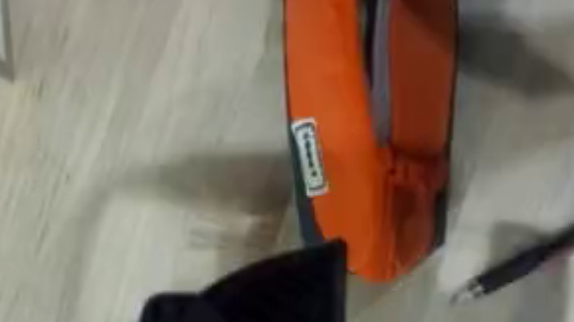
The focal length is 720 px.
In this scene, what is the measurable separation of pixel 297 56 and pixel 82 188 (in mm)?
145

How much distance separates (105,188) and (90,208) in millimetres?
14

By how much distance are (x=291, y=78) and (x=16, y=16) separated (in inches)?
6.47

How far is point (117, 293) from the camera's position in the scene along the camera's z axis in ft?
1.295

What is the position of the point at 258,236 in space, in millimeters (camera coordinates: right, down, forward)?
(-15, 41, 395)

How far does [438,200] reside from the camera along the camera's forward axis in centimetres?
36.1

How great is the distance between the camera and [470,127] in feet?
1.308

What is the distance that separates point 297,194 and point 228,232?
0.048 m

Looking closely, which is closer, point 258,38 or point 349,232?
point 349,232

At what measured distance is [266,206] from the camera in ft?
1.303

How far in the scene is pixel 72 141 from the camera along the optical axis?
403mm

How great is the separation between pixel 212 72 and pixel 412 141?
0.129 meters

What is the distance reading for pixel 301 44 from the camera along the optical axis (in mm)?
340

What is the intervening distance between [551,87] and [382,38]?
137 mm

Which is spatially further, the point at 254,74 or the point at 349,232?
the point at 254,74

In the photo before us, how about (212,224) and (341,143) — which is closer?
(341,143)

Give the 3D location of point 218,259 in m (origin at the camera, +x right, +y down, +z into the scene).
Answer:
(-0.037, 0.054, 0.395)

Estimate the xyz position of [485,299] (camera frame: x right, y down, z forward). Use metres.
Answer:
(0.111, 0.077, 0.389)

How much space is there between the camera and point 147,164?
401 millimetres

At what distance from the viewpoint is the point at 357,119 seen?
0.311 metres

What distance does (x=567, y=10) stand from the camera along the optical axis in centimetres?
40.4
